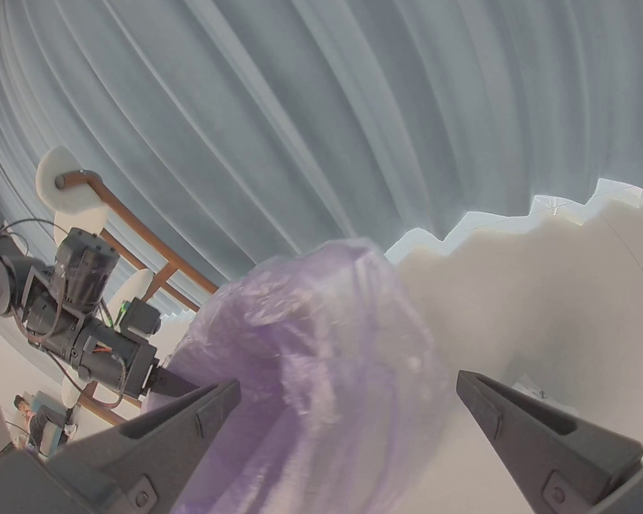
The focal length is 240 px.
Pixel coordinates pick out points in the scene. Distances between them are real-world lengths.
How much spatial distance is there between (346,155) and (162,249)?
0.492m

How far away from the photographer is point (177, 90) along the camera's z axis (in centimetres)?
45.0

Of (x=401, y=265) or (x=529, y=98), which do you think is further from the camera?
(x=401, y=265)

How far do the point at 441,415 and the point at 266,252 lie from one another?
2.242 feet

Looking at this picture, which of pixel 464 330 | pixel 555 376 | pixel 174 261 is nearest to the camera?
pixel 555 376

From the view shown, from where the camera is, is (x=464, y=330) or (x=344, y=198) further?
(x=344, y=198)

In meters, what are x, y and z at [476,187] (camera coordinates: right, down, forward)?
(0.379, -0.179, 0.498)

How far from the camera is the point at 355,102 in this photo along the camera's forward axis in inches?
18.44

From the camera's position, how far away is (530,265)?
1.266 feet

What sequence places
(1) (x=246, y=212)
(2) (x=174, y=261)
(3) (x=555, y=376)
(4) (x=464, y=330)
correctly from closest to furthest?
(3) (x=555, y=376) → (4) (x=464, y=330) → (2) (x=174, y=261) → (1) (x=246, y=212)

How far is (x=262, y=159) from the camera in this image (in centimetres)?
58.4

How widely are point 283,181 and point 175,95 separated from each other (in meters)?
0.350

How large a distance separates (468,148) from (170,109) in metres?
0.775

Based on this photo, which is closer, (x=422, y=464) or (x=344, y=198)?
(x=422, y=464)

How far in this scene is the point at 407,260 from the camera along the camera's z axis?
63.1 centimetres

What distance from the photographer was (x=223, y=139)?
53.2cm

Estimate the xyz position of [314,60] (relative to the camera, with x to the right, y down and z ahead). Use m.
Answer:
(-0.026, -0.413, 0.415)

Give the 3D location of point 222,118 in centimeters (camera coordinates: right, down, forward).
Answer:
(-24.7, -33.3, 51.2)

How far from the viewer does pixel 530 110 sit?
0.308 metres

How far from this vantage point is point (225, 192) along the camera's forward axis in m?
0.691

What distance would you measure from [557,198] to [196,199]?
0.998 metres

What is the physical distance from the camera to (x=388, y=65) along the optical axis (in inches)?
13.89

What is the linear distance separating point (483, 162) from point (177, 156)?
797 mm
